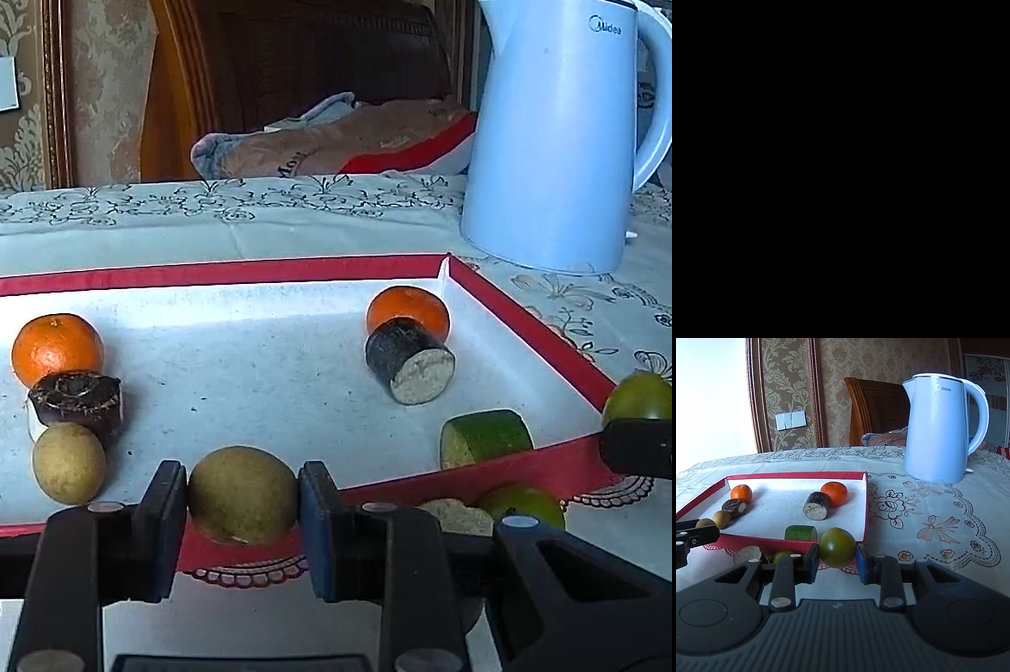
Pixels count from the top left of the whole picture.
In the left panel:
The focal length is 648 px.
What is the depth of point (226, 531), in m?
0.144
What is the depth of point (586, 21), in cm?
39.8
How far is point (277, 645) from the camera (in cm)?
17.7
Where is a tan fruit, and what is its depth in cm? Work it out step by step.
Position in the image: (242, 495)
Endpoints: (244, 446), (244, 546)
Size in pixels = 546 − 446 = 100 px
Actual size ≈ 2.4 cm
Distance from the camera = focal length × actual size / size in pixels = 648 × 2.4 / 100 = 15.6 cm
